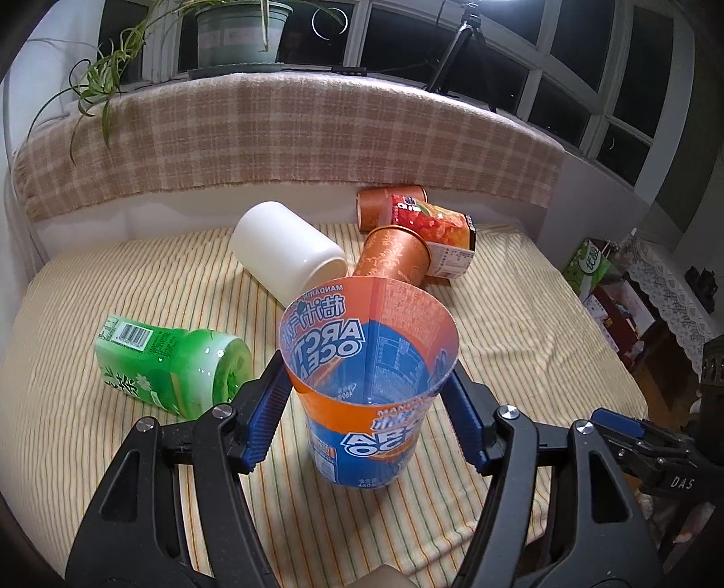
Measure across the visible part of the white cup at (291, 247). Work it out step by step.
True size ~ 6.8 cm
Opposite edges: (258, 281), (312, 227)
Size in the image = sqrt((312 - 258)**2 + (281 - 227)**2) = 76 px
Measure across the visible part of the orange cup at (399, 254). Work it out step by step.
True size ~ 6.6 cm
Opposite edges: (363, 248), (430, 260)
Size in the image = sqrt((430 - 363)**2 + (260 - 248)**2) = 68 px
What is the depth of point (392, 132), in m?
0.304
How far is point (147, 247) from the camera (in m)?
0.283
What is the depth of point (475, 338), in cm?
26.7
